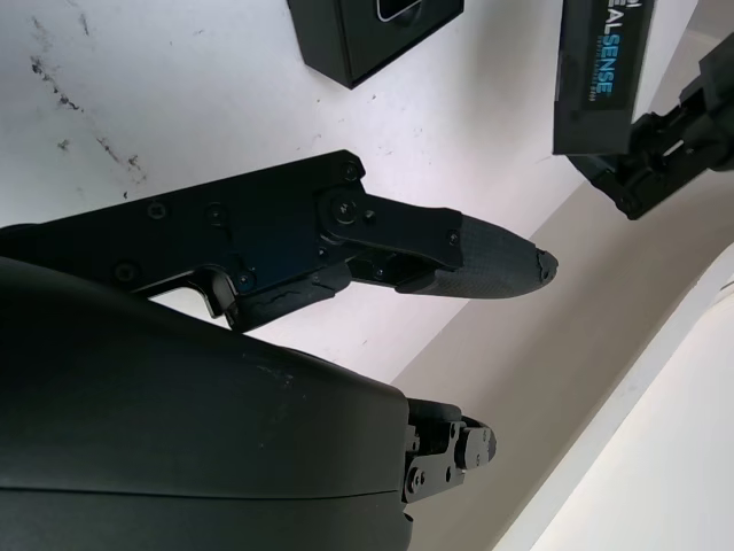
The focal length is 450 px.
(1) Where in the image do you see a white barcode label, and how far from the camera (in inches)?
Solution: I can't answer that: there isn't a white barcode label in the photo.
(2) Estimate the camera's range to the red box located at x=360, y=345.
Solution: I can't see the red box here.
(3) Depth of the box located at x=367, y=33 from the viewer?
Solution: About 8.3 inches.
